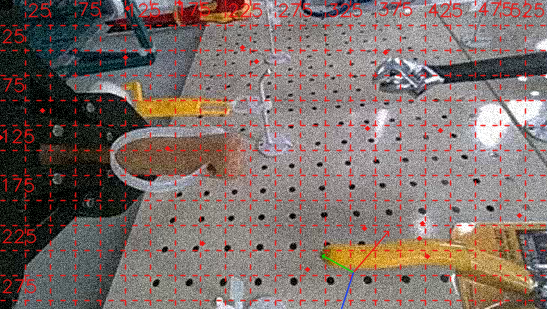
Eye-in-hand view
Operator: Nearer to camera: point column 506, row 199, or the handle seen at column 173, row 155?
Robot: It looks like the handle seen at column 173, row 155 is nearer.
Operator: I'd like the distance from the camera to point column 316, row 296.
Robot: 22.0 centimeters from the camera.
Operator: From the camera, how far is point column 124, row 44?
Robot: Estimated at 57.9 centimeters.
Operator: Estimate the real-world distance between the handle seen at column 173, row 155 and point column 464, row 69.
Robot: Around 24.3 centimeters, point to point.
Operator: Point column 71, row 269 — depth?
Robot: 28.7 centimeters or so.
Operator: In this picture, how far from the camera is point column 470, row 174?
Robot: 27.2 centimeters, roughly.
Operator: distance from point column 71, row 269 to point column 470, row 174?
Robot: ~40.4 centimeters
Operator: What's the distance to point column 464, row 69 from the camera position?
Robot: Maybe 23.4 centimeters.
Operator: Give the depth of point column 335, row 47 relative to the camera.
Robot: About 43.0 centimeters.
